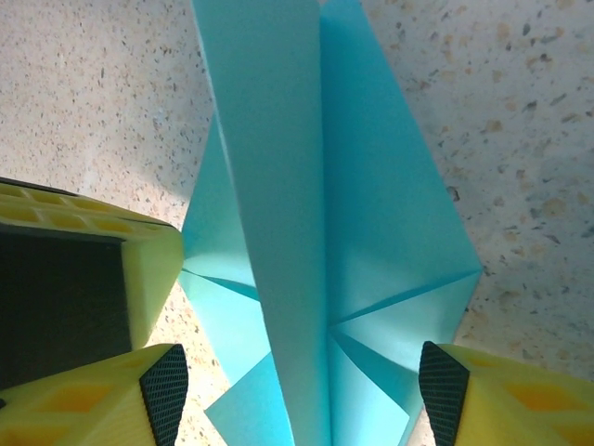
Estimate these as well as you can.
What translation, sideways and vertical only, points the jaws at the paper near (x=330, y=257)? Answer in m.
right by 0.009; up by 0.009
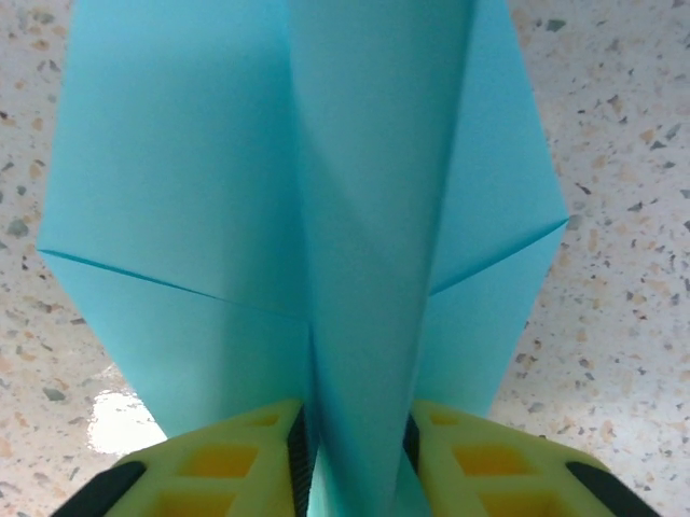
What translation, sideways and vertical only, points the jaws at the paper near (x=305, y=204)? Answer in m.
left by 0.009; up by 0.046
